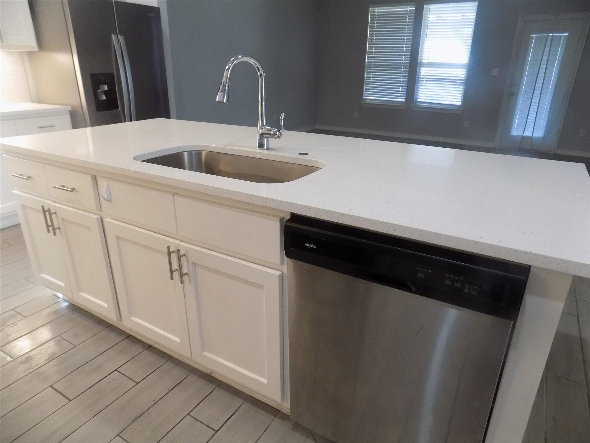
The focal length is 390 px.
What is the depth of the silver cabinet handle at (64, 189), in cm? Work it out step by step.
Edge pixels: (52, 185), (74, 190)
True span ≈ 9.8 cm
Apparent span = √((74 − 52)² + (190 − 185)²) = 23 px
Depth = focal length × true span ÷ apparent span = 390 × 9.8 ÷ 23 = 166.2 cm
